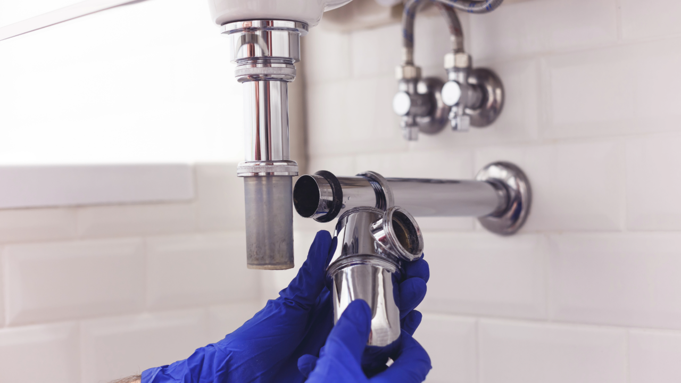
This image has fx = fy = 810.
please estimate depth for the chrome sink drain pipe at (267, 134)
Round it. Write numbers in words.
Fifty-six centimetres.

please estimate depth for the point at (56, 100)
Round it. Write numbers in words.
Ninety-one centimetres.

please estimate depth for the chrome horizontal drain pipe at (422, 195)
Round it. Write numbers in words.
Sixty-five centimetres.

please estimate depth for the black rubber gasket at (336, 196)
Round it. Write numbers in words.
Fifty-seven centimetres.

